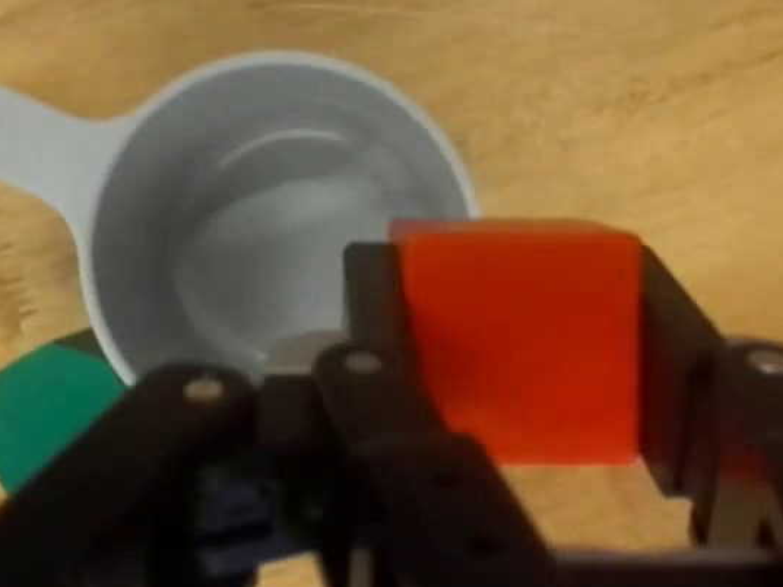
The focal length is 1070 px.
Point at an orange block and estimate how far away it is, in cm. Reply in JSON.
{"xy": [523, 286], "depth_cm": 14.5}
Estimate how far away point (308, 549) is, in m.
0.124
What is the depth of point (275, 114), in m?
0.266
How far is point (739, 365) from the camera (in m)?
0.128
